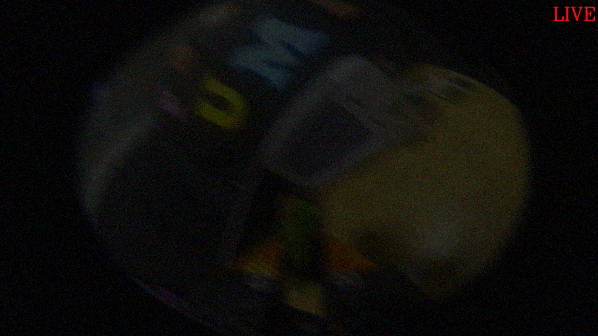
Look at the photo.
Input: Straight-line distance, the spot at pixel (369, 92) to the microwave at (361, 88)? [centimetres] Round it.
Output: 2 centimetres.
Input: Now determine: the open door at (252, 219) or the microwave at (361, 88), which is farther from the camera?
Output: The open door.
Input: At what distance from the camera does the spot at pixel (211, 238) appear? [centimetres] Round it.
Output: 76 centimetres.
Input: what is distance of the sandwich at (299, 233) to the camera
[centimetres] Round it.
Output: 10 centimetres.
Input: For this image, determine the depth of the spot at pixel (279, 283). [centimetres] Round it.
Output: 6 centimetres.
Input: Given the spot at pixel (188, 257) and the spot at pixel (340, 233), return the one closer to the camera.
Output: The spot at pixel (340, 233).
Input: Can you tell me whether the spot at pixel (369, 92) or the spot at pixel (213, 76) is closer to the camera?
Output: The spot at pixel (369, 92).
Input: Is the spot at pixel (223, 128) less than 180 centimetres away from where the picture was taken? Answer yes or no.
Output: Yes.
